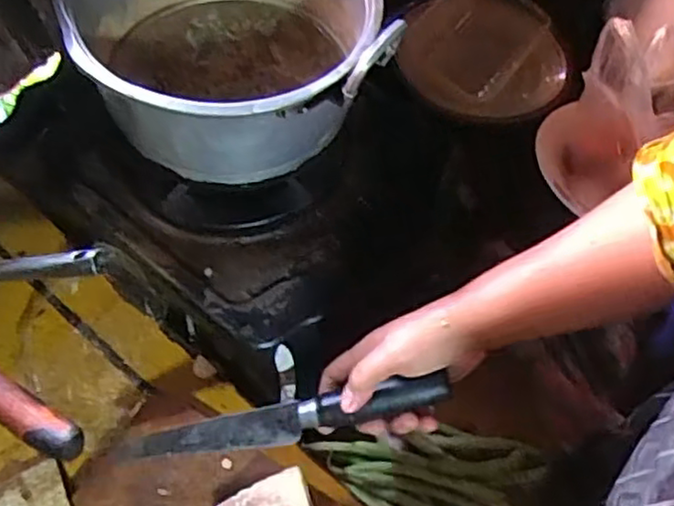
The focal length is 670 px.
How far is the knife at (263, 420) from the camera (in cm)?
48.4
